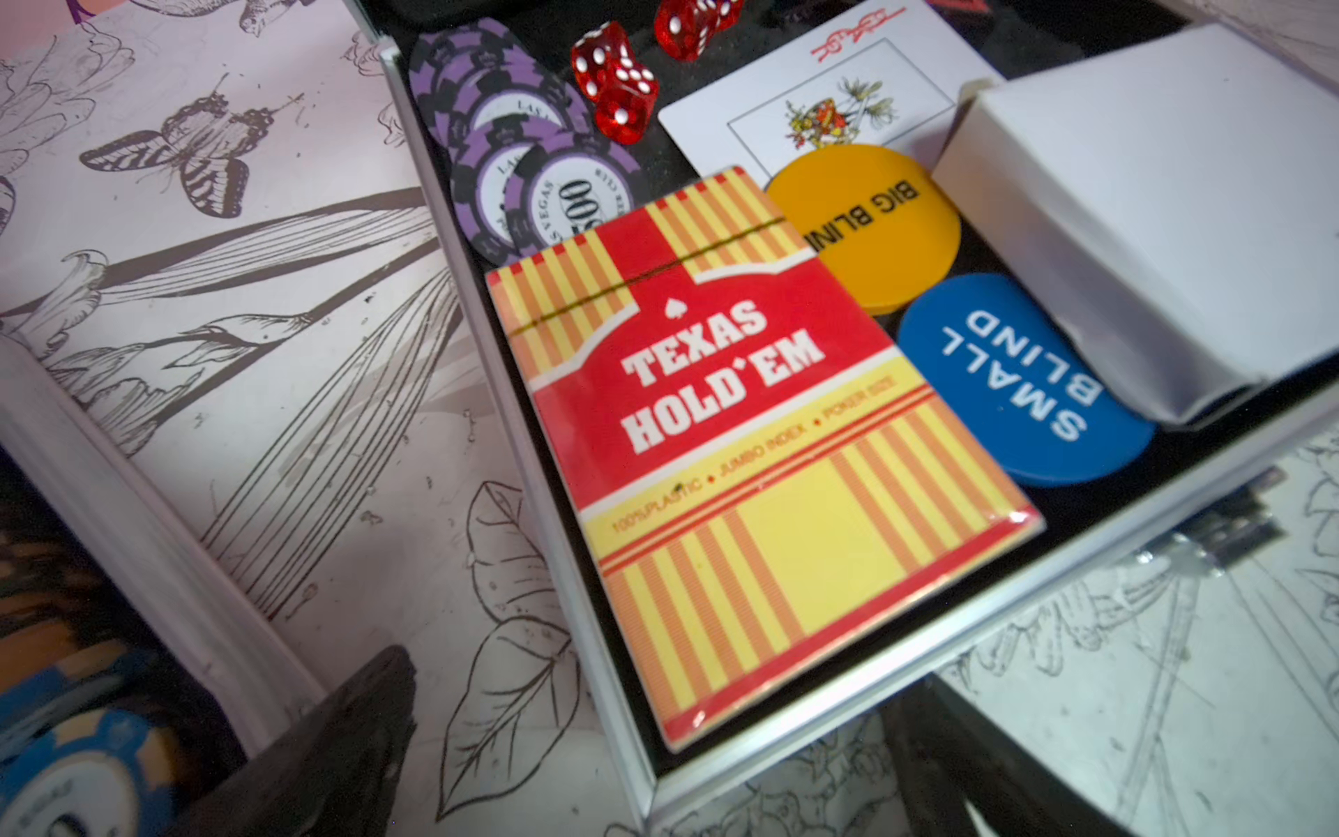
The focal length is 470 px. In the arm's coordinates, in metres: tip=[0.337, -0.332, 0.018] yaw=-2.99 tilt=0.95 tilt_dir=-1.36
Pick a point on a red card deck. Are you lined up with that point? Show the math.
Red card deck: pixel (731, 449)
Spot straight below the gripper: (648, 676)
Error right in the image ≈ 0.017 m
Error up in the image ≈ 0.032 m
Image right, in the arm's axes = (cos(yaw), sin(yaw)) = (cos(-2.99), sin(-2.99)) = (-0.989, -0.151)
Image up, in the arm's axes = (-sin(yaw), cos(yaw)) = (0.151, -0.989)
Move = error right × image right + error up × image up = 0.017 × (-0.989, -0.151) + 0.032 × (0.151, -0.989) = (-0.012, -0.034) m
Goal = tip + move = (0.337, -0.332) + (-0.012, -0.034) = (0.325, -0.366) m
Distance to move = √((-0.012)² + (-0.034)²) = 0.036 m
Lined up (within 0.02 m)? 0.036 ≥ 0.02, so no
